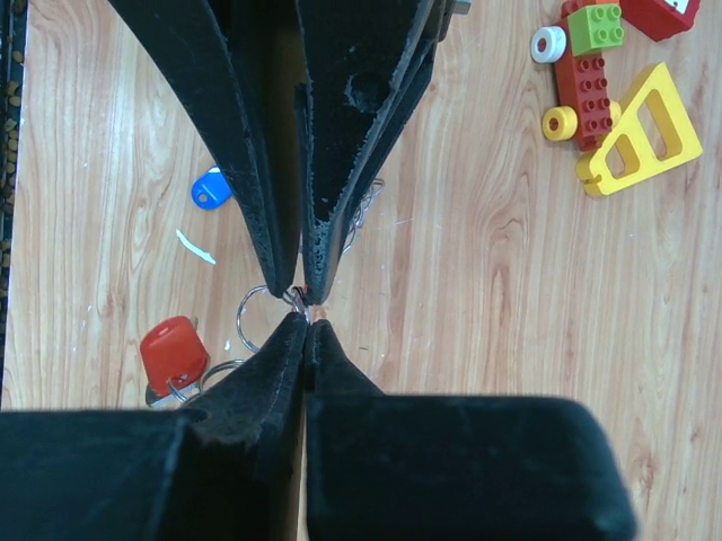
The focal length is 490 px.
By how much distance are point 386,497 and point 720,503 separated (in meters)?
0.671

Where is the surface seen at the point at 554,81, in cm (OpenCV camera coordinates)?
(16.5, -16.2, 42.5)

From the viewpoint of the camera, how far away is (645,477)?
494 mm

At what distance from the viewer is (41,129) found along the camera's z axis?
28.4 centimetres

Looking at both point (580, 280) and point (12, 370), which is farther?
point (580, 280)

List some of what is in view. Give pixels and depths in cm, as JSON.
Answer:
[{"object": "blue key", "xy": [212, 189], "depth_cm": 31.9}, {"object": "toy blocks", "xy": [584, 81], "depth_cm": 39.6}]

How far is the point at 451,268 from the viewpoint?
15.67 inches

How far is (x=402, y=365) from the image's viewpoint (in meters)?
0.387

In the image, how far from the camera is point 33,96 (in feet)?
0.924

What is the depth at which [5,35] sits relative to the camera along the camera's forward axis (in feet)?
0.901

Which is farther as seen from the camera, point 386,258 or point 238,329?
point 386,258

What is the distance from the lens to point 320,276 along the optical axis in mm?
134

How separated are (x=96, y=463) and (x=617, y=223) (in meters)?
0.502

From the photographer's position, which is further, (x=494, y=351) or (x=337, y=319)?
(x=494, y=351)

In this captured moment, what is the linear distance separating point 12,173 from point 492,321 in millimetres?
366

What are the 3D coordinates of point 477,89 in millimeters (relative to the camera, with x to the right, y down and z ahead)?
(94, -147, 398)

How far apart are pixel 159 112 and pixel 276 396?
284 millimetres

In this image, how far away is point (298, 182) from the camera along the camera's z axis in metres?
0.132
